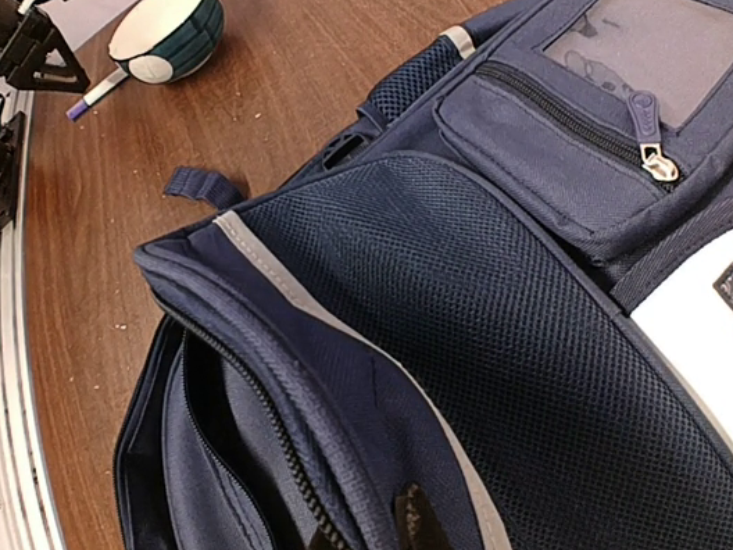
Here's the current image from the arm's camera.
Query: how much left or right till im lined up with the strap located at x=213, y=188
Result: 11.4 cm left
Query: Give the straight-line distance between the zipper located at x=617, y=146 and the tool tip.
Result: 14.4 cm
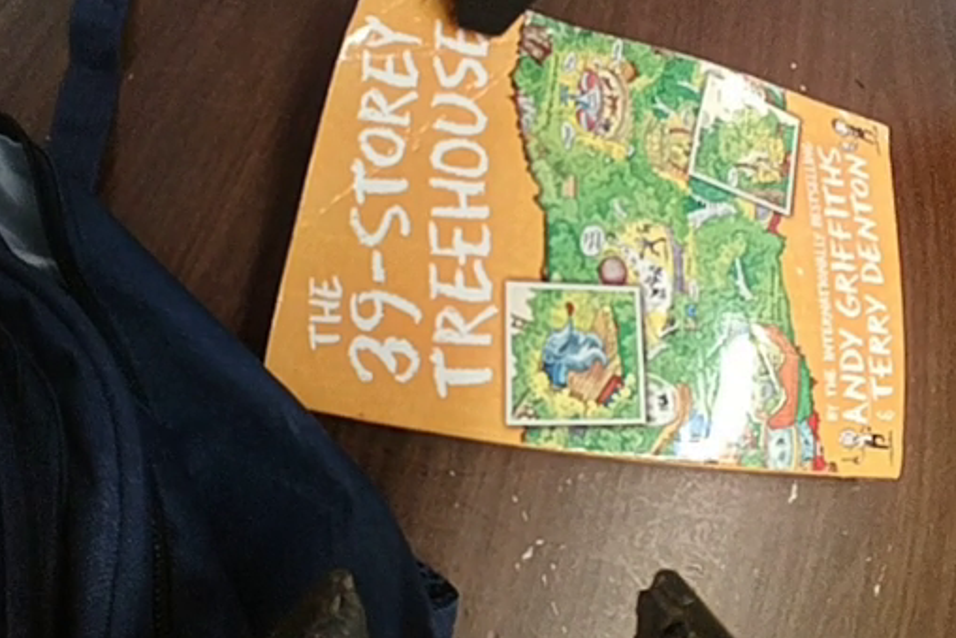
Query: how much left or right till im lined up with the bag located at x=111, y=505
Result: 6.4 cm left
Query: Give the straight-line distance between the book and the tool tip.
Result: 10.7 cm
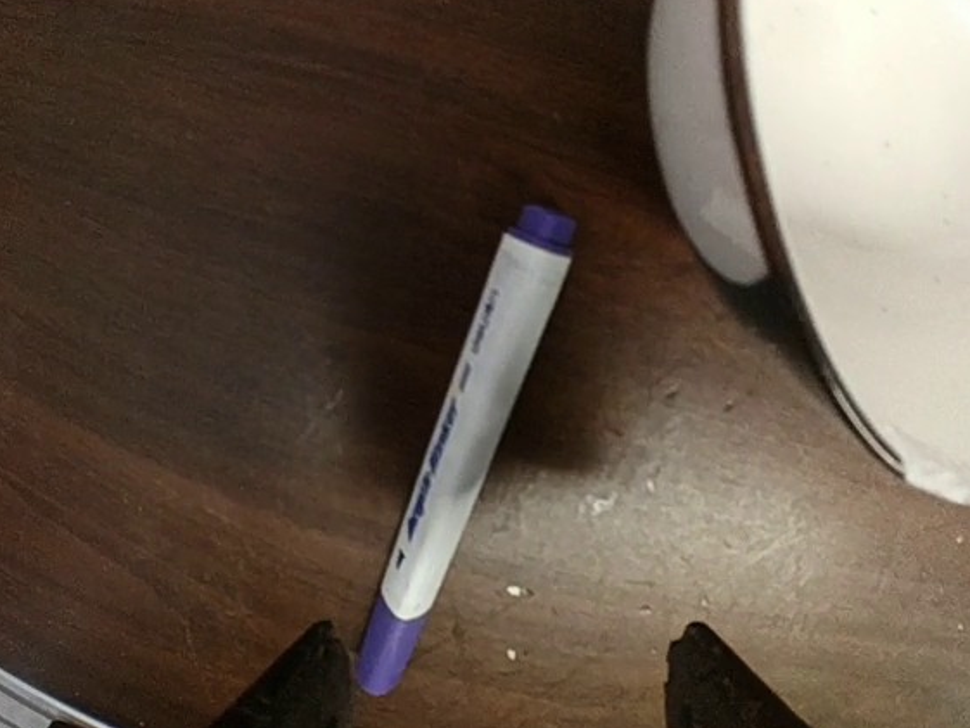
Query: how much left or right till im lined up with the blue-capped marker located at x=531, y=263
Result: 0.4 cm right
